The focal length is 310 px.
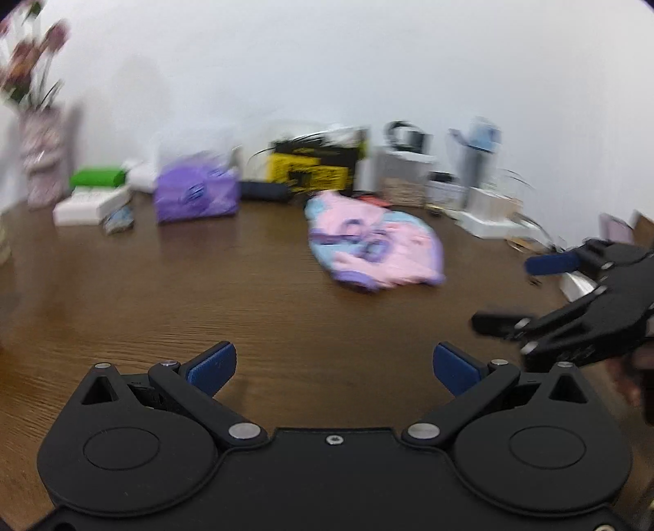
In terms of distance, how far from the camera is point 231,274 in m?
0.323

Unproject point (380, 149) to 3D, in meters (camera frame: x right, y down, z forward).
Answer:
(0.106, -0.278, 0.663)

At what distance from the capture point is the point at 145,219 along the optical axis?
1.437ft

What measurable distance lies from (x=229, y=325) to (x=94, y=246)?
0.276 meters

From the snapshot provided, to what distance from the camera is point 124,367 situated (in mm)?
180

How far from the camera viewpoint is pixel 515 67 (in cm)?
60.3

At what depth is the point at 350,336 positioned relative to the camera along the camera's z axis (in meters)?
0.258

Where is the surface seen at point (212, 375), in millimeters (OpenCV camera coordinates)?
(-49, 42, 111)

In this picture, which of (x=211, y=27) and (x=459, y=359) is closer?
(x=459, y=359)

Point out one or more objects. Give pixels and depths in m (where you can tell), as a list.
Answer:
- small pink garment [376, 241]
- flower vase [41, 163]
- purple packet [196, 192]: 0.433 m
- brown wooden table [204, 286]: 0.295 m

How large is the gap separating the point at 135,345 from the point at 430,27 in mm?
839

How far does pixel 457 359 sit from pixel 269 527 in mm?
97

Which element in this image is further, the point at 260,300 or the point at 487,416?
the point at 260,300

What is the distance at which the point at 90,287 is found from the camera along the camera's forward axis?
0.254m

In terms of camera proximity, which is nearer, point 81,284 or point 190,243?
point 81,284

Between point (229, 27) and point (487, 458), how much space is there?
2.581ft

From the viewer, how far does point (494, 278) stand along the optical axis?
401mm

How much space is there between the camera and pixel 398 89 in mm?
629
